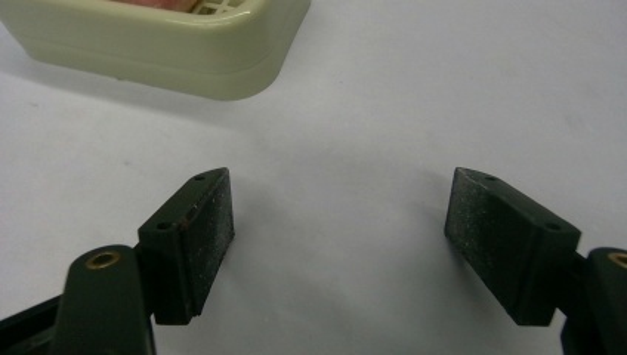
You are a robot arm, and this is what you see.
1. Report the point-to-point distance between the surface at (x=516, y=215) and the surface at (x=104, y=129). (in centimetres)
approx. 14 cm
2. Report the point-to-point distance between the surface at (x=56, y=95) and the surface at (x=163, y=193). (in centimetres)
approx. 7 cm
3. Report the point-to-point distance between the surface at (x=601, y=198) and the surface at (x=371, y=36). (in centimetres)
approx. 11 cm
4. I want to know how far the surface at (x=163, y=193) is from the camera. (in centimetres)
approx. 11 cm
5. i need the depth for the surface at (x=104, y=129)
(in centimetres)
approx. 12 cm
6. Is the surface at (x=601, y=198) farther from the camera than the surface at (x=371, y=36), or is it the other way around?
the surface at (x=371, y=36)
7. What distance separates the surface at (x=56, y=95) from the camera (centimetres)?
approx. 13 cm
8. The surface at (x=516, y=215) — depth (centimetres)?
approx. 7 cm
